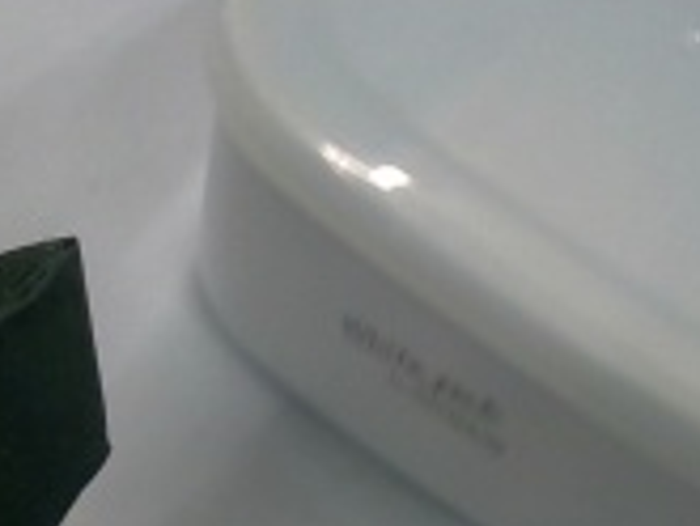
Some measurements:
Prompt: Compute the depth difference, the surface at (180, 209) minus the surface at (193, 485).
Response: 2.9 centimeters

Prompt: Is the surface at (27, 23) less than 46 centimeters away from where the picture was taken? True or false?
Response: True

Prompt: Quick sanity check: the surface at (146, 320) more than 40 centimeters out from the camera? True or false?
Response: False

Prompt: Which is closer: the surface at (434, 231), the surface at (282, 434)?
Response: The surface at (434, 231)

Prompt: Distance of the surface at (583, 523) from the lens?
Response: 14.0 centimeters

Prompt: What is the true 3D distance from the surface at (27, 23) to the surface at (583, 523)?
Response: 14.5 centimeters

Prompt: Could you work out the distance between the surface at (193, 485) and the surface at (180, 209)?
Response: 5.5 centimeters

